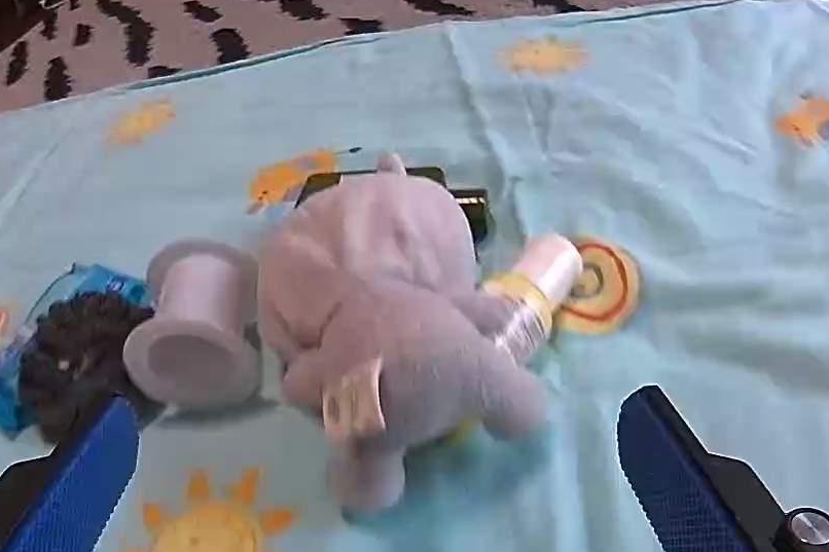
Query: In the real world, how wide is the white tape roll at pixel (193, 356)?
1: 2.0 cm 2: 15.0 cm 3: 7.7 cm 4: 3.9 cm
Result: 4
Query: How much distance separates the camera from the small bottle at pixel (536, 286)?
1: 6.3 cm 2: 11.4 cm 3: 3.4 cm 4: 20.9 cm
Result: 4
Query: Estimate depth: the white tape roll at pixel (193, 356).
1: 37.2 cm 2: 20.7 cm
Result: 2
